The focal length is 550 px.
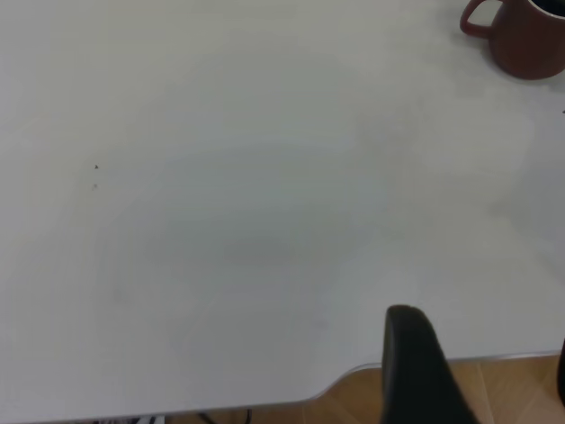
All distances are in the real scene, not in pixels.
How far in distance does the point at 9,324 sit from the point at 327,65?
0.397 metres

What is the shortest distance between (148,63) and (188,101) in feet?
0.217

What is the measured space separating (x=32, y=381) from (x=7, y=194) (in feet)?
0.589

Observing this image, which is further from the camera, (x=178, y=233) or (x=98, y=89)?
(x=98, y=89)

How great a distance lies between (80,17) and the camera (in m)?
0.621

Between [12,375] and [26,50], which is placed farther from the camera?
[26,50]

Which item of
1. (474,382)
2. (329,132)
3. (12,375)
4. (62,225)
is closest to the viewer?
(12,375)

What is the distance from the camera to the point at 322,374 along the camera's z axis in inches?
17.97

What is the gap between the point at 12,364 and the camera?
0.460 metres

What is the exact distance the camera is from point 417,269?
1.628 ft

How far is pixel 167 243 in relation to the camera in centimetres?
50.6

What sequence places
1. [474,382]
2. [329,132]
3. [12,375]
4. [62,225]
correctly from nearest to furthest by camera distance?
[12,375] → [62,225] → [329,132] → [474,382]

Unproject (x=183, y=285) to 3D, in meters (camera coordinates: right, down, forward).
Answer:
(-0.087, 0.066, 0.489)

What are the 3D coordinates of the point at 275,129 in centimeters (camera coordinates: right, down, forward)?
(-0.7, -8.4, 56.0)

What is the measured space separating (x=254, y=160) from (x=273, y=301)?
0.474 feet

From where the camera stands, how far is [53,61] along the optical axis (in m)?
0.595

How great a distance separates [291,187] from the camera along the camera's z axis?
532 millimetres

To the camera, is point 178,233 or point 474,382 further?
point 474,382

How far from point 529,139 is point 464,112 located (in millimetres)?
68

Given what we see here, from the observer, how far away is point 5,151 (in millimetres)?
547

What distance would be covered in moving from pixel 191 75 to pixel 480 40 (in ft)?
1.041

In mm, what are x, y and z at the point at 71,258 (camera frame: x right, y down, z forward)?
(-189, 42, 499)

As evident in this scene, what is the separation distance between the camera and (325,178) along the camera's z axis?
53.6 centimetres
